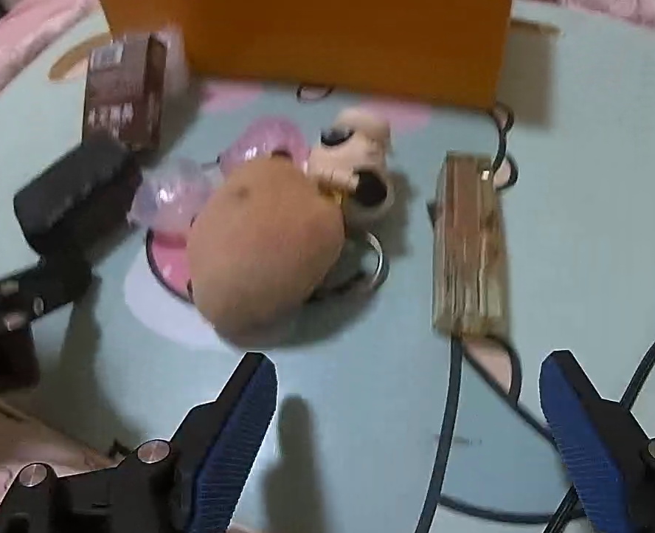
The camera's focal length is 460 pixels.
**Question:** delta depth the spot at pixel <127, 255> vs the spot at pixel <46, 275> in cm?
**Answer:** 3.5 centimetres.

**Question:** For my depth test, please say which of the spot at pixel <76, 171> and the spot at pixel <213, 415> is the farther object.
**Answer:** The spot at pixel <76, 171>.

**Question:** Find which of the spot at pixel <248, 396> and the spot at pixel <507, 265> lies farther from the camera.
**Answer:** The spot at pixel <507, 265>.

**Question:** What's the straight distance from the spot at pixel <468, 174> over to the spot at pixel <127, 255> in cm?
**Answer:** 14.0 centimetres.

**Question:** What's the range from the camera to the spot at pixel <468, 174> in cm?
**Answer:** 16.1 centimetres.

**Question:** Roughly how far is the spot at pixel <76, 171> from the spot at pixel <248, 396> in the actual scene in cm?
**Answer:** 13.2 centimetres.

